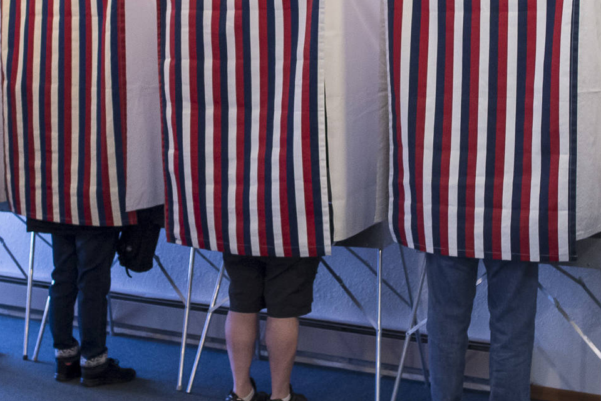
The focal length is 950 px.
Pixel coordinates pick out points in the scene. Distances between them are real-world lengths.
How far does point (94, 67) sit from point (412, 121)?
1296 millimetres

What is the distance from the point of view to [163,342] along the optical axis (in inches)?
175

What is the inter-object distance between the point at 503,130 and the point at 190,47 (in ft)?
3.53

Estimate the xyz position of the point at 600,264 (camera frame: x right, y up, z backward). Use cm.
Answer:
(93, -20, -287)

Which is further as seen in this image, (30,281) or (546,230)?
(30,281)

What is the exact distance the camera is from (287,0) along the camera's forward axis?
3036 mm

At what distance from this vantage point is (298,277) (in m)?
3.24

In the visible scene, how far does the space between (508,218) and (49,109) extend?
5.93ft

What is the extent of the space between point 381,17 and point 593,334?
1.42 m

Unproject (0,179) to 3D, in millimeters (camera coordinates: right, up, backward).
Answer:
(-1204, 80, -4050)

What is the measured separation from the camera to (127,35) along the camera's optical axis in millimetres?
3552

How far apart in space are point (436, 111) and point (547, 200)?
16.9 inches

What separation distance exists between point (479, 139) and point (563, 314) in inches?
28.7

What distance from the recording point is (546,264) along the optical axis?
3.51 m

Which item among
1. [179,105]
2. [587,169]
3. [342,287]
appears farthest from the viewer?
[342,287]

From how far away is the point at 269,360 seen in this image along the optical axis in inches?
141

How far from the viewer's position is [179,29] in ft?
10.5

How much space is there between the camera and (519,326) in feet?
9.49

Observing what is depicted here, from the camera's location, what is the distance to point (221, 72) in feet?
10.4

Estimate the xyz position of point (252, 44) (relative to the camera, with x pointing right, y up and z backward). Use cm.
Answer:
(-15, 50, -311)

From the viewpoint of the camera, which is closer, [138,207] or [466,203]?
[466,203]

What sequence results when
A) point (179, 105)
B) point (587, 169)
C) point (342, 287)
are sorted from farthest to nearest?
1. point (342, 287)
2. point (179, 105)
3. point (587, 169)
